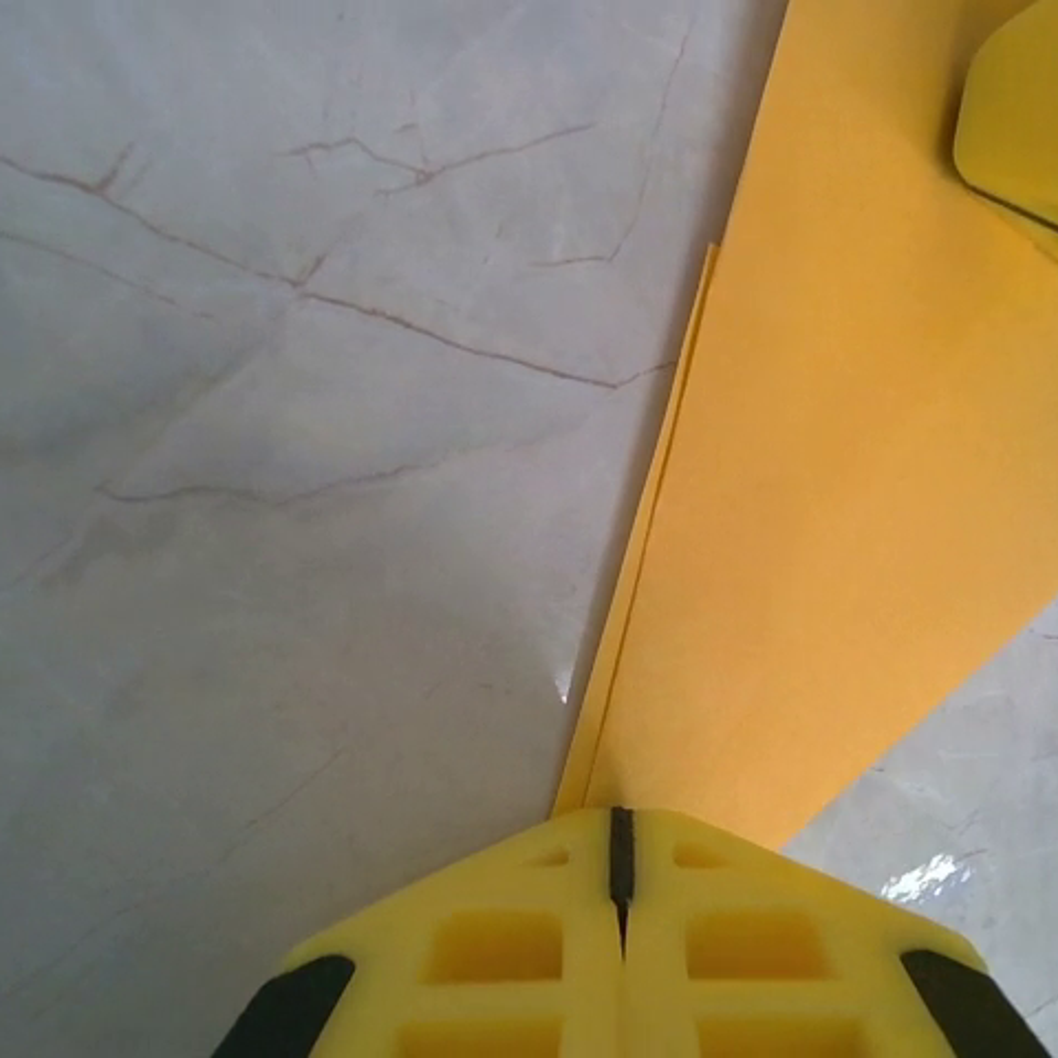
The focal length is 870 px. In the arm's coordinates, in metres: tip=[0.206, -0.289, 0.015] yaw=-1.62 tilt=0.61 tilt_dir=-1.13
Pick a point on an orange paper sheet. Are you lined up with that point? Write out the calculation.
Orange paper sheet: pixel (893, 508)
Spot straight below the gripper: (610, 848)
Error right in the image ≈ 0.039 m
Error up in the image ≈ 0.034 m
Image right, in the arm's axes = (cos(yaw), sin(yaw)) = (cos(-1.62), sin(-1.62)) = (-0.049, -0.999)
Image up, in the arm's axes = (-sin(yaw), cos(yaw)) = (0.999, -0.049)
Move = error right * image right + error up * image up = 0.039 * (-0.049, -0.999) + 0.034 * (0.999, -0.049) = (0.032, -0.041) m
Target = tip + move = (0.206, -0.289) + (0.032, -0.041) = (0.238, -0.330) m
Distance to move = sqrt(0.032^2 + (-0.041)^2) = 0.052 m
Lined up (within 0.02 m)? 0.052 >= 0.02, so no
